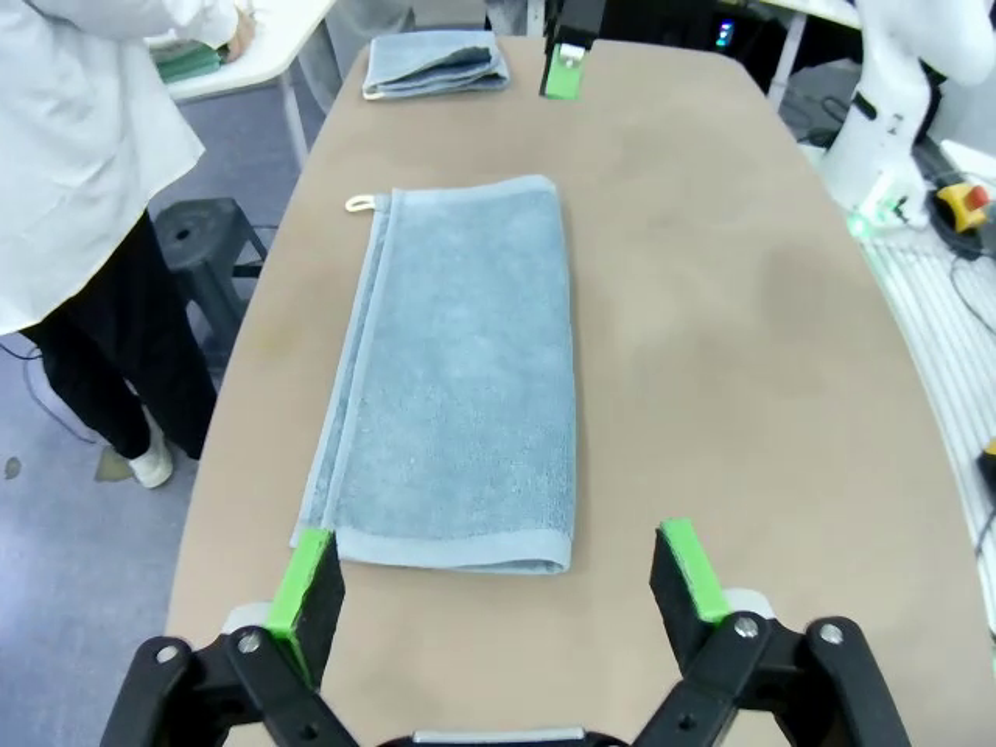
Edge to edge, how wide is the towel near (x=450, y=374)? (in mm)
The towel near (x=450, y=374): about 175 mm.
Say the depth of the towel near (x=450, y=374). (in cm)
40.8 cm.
